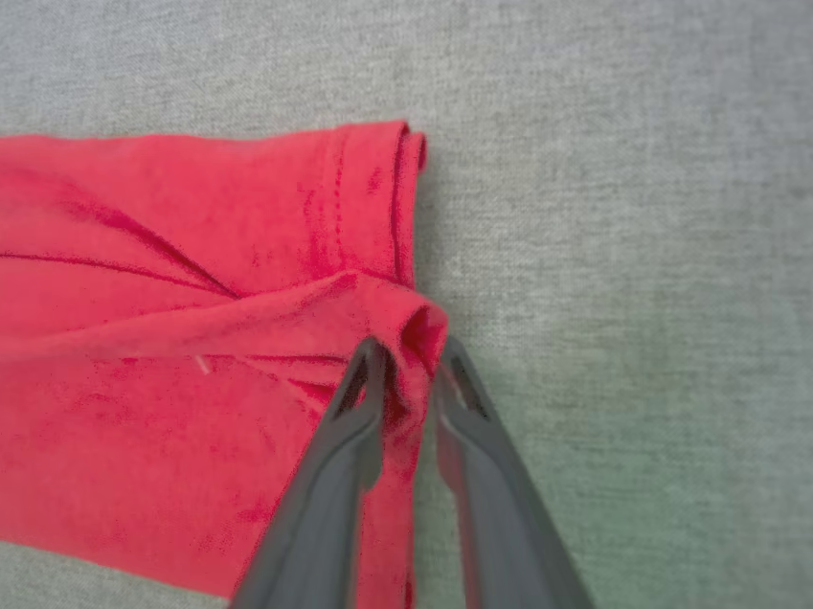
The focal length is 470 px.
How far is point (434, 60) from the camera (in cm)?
12.2
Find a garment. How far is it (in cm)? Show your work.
Pixel: (86, 306)
Edge pixels: (118, 139), (118, 568)
Apparent size = 568 - 139 = 429 px
Physical size ≈ 12.6 cm
Depth = focal length × physical size / apparent size = 470 × 12.6 / 429 = 13.8 cm
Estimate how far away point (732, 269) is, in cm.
10.1
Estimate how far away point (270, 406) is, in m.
0.12
